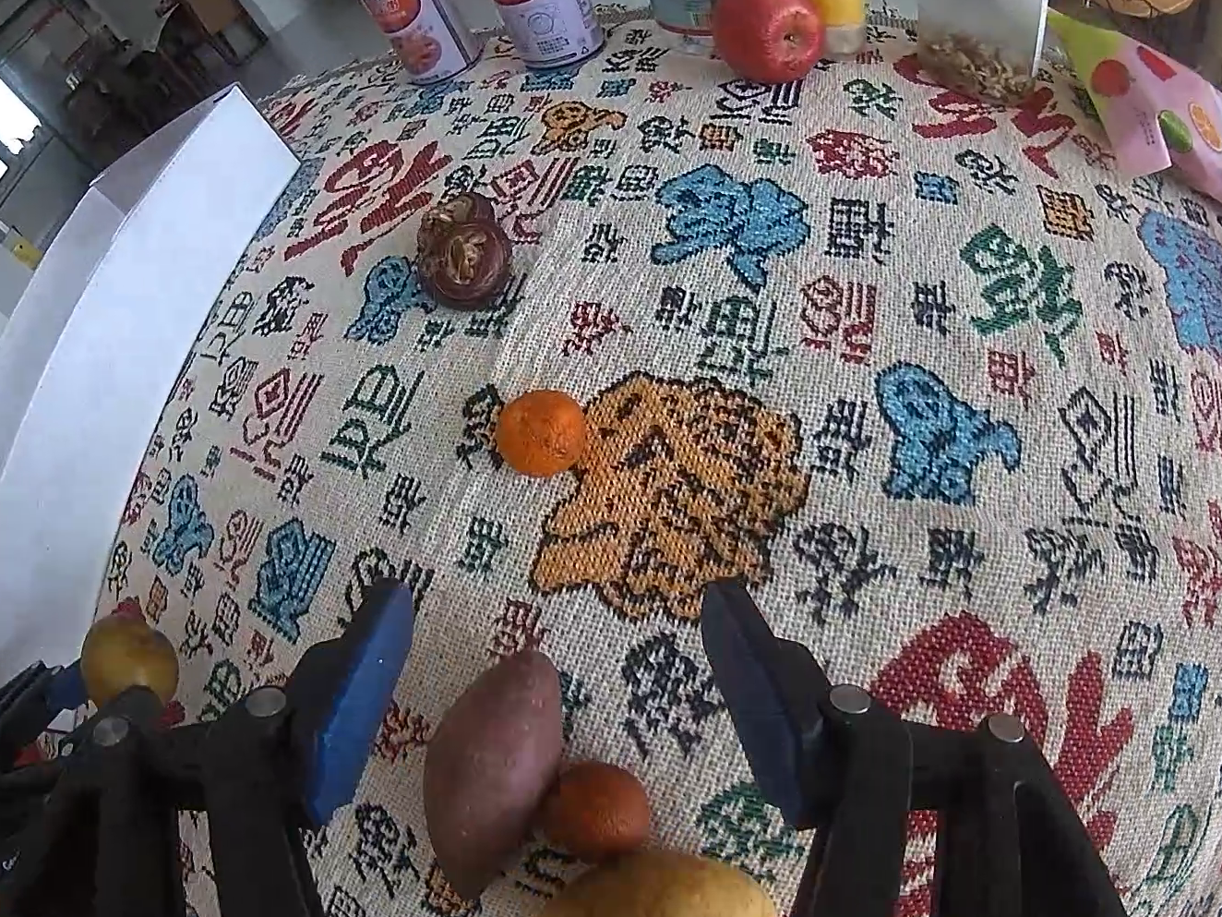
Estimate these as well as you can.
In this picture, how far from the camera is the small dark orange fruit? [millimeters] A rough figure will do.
131 mm
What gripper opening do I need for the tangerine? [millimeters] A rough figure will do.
35 mm
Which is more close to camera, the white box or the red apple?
The red apple
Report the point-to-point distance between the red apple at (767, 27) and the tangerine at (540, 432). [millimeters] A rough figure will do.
245 mm
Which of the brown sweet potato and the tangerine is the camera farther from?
The tangerine
